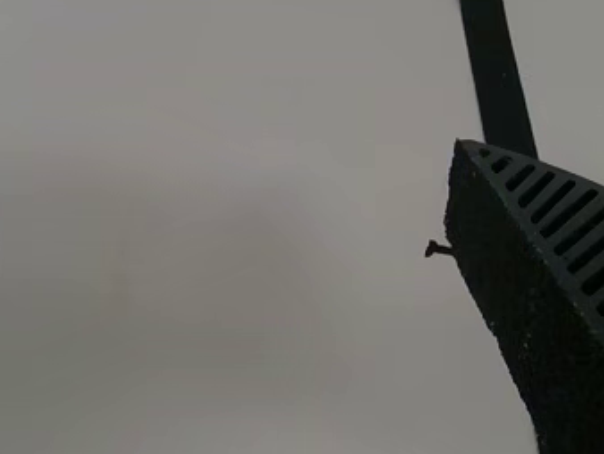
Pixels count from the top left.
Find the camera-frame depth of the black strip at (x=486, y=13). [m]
0.401 m.
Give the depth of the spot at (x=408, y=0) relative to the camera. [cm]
40.5 cm.
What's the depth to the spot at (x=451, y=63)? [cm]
37.8 cm.
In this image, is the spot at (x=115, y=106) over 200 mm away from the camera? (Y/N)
Y.
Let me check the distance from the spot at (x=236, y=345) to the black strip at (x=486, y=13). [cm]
24.5 cm.
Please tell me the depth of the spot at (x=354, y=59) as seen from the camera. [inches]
14.8 in.
